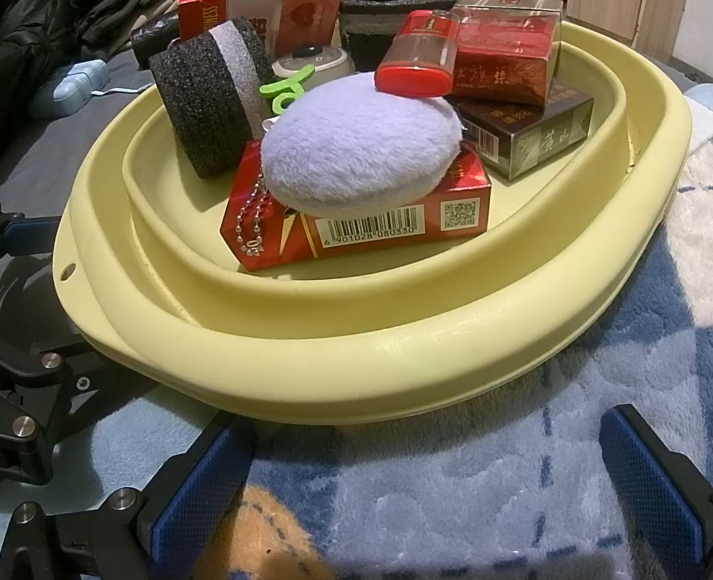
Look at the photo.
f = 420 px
> what is distance of point (x=705, y=14) to the camera
Measure in centimetres.
98.6 centimetres.
> Which one is less deep in the scene, point (x=202, y=250) or point (x=81, y=401)?
Point (x=81, y=401).
> For this image, determine the depth of point (x=660, y=23). Measure in centimetres.
108.6 centimetres.
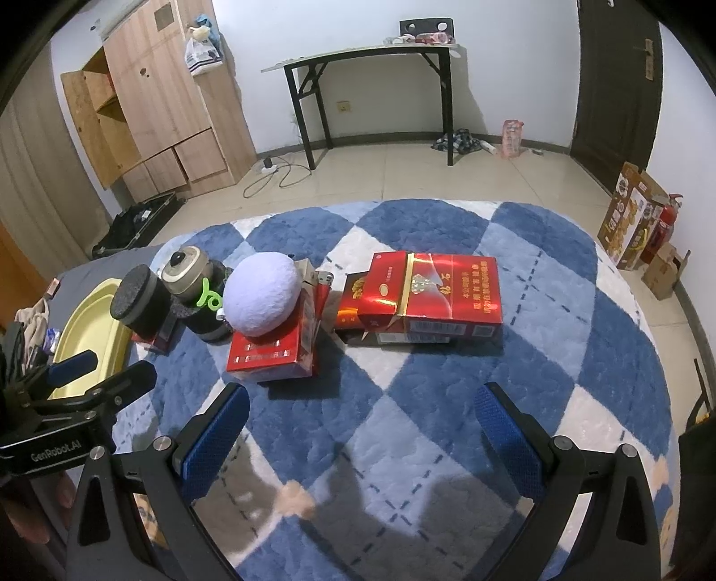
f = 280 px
> what is distance of point (x=340, y=415) to the camera
Measure in centimetres.
18.9 centimetres.
> Which one is less deep in the scene, point (x=513, y=193) or point (x=554, y=156)?
Point (x=513, y=193).
> For this image, determine the depth of point (x=158, y=181). Measure in centimetres.
150.8 centimetres.
